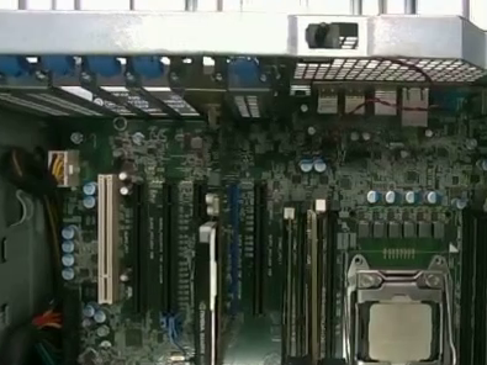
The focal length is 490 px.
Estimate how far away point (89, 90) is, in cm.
23.5
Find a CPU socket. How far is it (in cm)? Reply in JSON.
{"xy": [400, 345], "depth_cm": 33.2}
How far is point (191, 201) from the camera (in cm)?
33.3
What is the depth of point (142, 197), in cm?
32.6
